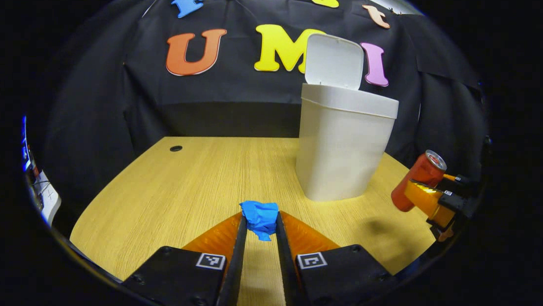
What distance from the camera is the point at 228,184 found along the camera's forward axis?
37.6cm

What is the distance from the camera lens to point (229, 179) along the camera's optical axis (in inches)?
15.55

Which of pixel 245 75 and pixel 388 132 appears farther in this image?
pixel 245 75

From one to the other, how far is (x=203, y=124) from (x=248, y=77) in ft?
0.960

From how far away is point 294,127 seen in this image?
2.257 feet

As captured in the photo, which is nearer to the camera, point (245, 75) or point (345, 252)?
point (345, 252)

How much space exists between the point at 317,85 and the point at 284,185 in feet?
0.894

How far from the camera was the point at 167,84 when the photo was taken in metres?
0.500

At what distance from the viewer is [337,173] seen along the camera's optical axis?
303mm

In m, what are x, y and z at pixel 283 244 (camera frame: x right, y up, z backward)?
(0.009, -0.070, -0.090)

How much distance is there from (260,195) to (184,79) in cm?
59.0

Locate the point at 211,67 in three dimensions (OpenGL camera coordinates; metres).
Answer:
(-0.243, 0.396, -0.521)

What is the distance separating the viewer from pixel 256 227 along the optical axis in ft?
0.411

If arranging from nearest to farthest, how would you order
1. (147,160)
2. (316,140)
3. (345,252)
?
(345,252)
(316,140)
(147,160)

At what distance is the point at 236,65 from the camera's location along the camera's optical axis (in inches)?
21.22

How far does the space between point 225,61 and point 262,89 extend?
0.693ft

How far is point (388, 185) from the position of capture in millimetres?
380

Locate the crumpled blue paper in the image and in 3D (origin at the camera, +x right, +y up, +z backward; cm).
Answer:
[259,218], at (-1.0, -6.8, -13.1)
